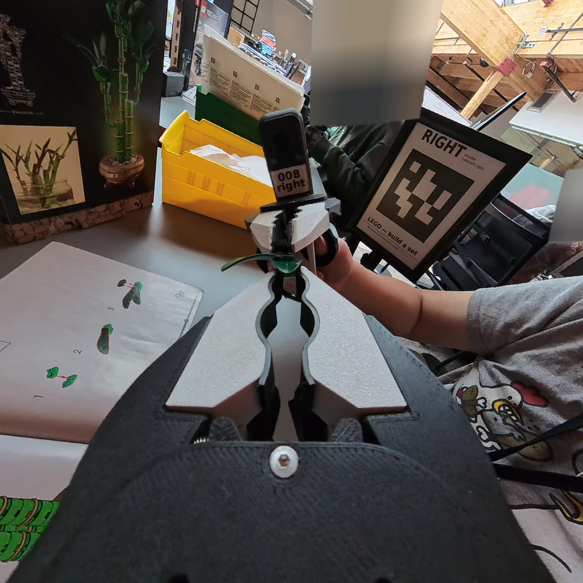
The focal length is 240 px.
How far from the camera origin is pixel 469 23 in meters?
4.295

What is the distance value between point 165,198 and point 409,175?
52.2cm

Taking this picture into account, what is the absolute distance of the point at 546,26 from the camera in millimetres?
4121

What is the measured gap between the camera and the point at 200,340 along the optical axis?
0.085 metres

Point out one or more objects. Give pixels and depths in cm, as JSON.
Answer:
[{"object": "dark set box", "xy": [75, 104], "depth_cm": 23.7}, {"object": "open white instruction booklet", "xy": [94, 315], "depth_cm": 24.8}, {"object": "yellow plastic bin", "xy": [202, 176], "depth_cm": 39.6}]

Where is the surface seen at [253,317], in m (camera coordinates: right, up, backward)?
(-0.015, -0.010, -0.095)

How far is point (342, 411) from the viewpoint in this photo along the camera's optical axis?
6.5 cm

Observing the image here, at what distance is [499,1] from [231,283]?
26.280ft

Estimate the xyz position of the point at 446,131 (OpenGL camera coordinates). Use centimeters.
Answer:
(31.4, 32.3, -49.5)

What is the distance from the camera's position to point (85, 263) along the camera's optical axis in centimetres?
28.3

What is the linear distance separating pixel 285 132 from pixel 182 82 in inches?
34.74

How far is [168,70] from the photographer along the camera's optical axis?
82.7cm

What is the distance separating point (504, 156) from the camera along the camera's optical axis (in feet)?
1.467

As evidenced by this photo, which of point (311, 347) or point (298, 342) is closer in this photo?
point (311, 347)

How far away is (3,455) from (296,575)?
0.233 meters

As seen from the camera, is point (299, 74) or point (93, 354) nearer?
point (93, 354)

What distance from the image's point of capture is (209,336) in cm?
8.6
